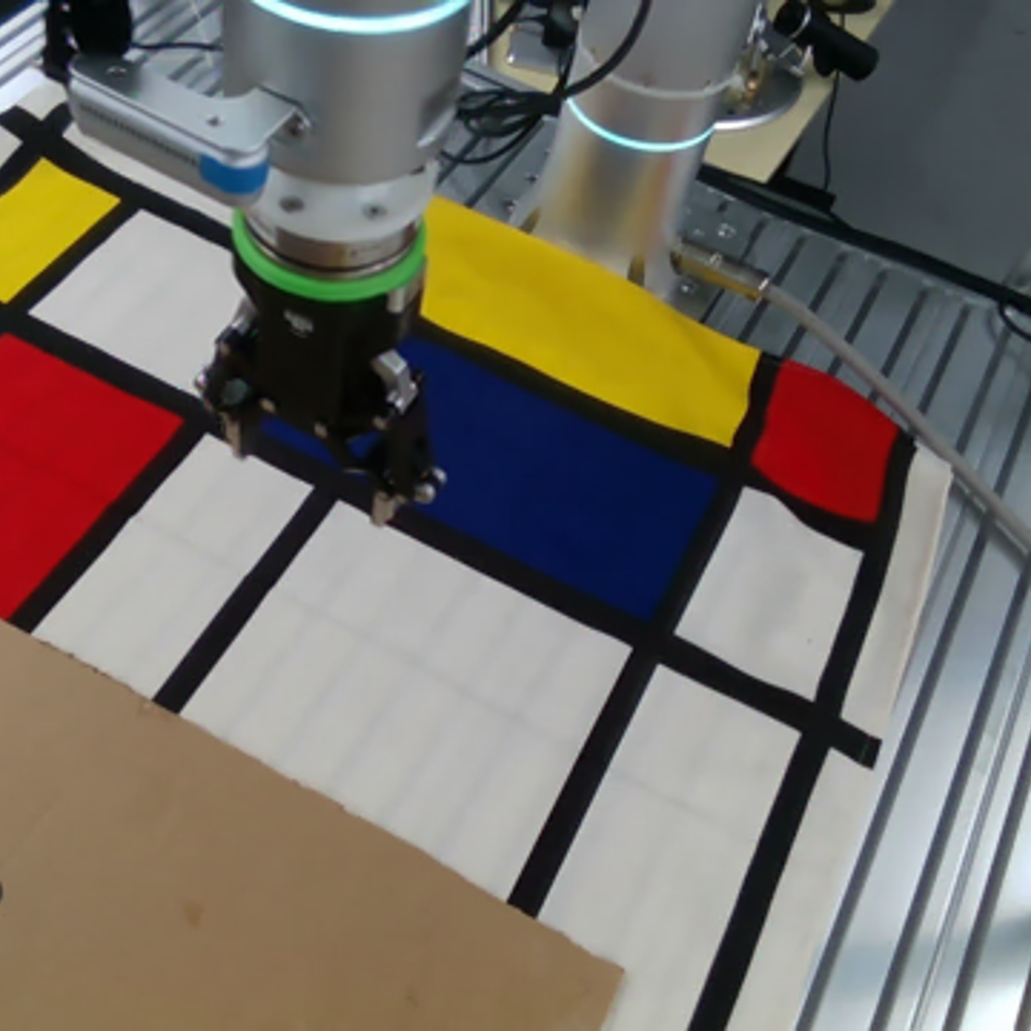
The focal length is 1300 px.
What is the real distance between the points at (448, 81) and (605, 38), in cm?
50.8
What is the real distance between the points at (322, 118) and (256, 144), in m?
0.037
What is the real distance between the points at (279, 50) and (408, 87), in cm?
5.1
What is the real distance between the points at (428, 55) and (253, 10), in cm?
6.7
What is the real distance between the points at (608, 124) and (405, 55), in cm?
56.6
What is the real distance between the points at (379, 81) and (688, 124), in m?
0.580
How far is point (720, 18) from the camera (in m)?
0.934
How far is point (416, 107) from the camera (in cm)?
51.2
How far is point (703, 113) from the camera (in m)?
1.005
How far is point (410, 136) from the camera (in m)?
0.522
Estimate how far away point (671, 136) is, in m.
1.012
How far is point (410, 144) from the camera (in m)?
0.525
